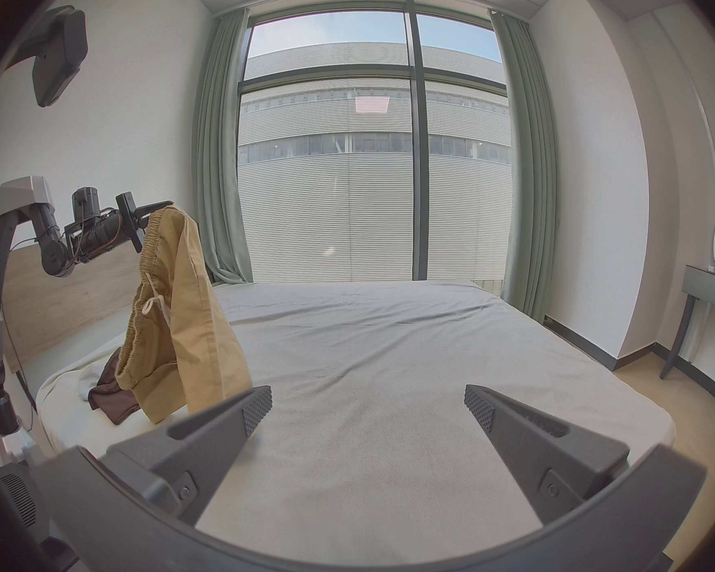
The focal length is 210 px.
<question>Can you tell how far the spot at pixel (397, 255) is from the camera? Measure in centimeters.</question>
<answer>156.2</answer>
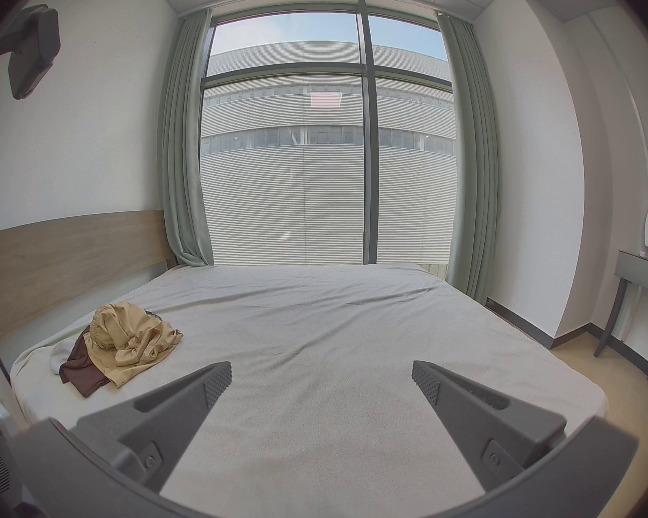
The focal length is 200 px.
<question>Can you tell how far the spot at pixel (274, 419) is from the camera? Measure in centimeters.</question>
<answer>31.9</answer>
